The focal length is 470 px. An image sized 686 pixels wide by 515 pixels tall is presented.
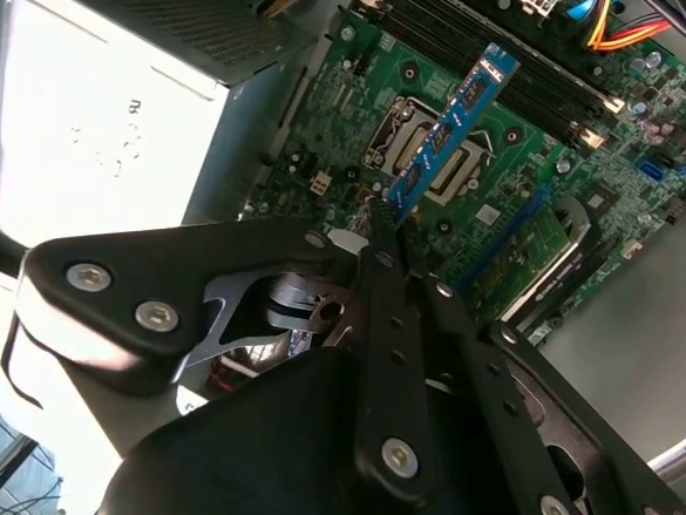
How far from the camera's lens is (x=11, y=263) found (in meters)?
0.212

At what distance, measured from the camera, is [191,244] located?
0.095m

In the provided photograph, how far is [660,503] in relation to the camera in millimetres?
84

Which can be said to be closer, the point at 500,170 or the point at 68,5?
the point at 68,5

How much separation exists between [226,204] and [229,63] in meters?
0.113

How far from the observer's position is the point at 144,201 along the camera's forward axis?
189 millimetres

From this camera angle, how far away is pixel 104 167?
0.183 metres

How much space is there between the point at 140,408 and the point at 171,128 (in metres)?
0.126

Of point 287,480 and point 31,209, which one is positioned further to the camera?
point 31,209

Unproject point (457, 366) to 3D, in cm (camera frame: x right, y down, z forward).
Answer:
(2.4, 2.3, 9.7)

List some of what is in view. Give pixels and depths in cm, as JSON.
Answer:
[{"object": "green motherboard", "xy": [586, 161], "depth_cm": 28.9}]

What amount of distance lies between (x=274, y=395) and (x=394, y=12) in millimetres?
249

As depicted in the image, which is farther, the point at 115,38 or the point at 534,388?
the point at 115,38

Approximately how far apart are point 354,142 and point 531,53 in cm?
11.7

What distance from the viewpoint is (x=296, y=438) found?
2.73 inches

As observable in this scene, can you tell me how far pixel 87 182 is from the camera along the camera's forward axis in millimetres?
188

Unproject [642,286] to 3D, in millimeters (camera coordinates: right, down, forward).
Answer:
(197, 19, 300)

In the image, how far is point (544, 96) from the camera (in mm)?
271
